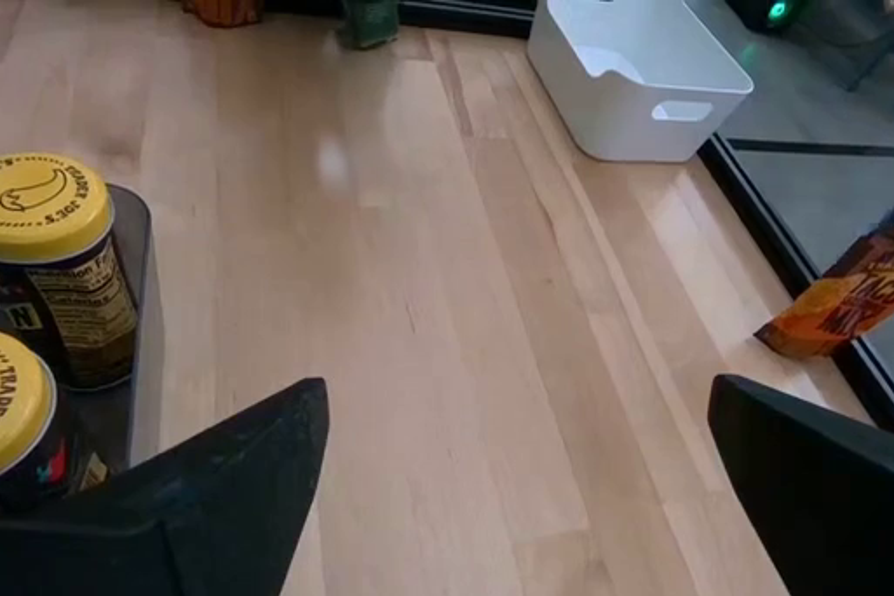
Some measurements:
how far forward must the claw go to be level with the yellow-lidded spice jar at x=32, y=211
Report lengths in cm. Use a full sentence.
For the fingertips to be even with the yellow-lidded spice jar at x=32, y=211, the arm must advance 10.2 centimeters.
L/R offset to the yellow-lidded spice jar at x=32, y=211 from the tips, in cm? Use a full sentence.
To be in line with the yellow-lidded spice jar at x=32, y=211, the fingertips should slide 16.2 centimeters left.
